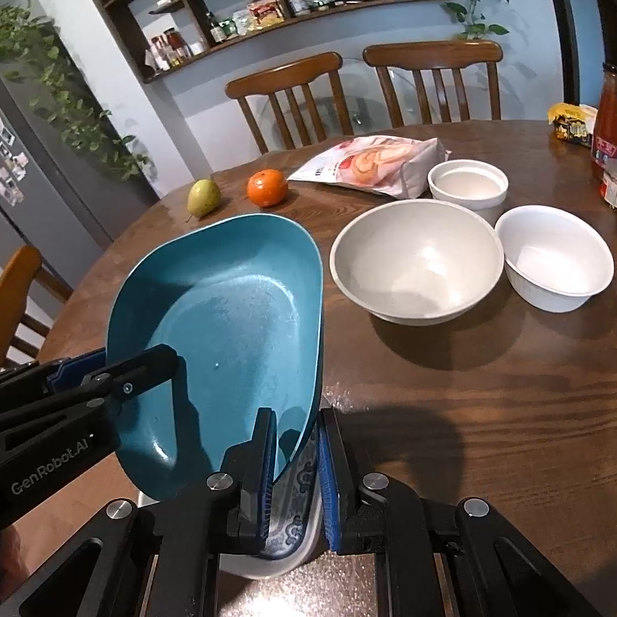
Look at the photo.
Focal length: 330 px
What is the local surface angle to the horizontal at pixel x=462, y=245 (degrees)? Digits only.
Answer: 56
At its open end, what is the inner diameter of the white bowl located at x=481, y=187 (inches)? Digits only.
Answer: 3.1
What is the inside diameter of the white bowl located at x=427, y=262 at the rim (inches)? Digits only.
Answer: 5.2
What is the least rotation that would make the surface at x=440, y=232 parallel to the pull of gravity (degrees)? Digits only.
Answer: 34
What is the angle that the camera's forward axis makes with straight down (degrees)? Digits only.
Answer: 44
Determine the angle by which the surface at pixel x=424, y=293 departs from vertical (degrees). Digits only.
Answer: 83
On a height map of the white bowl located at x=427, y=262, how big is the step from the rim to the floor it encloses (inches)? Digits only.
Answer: 2.0
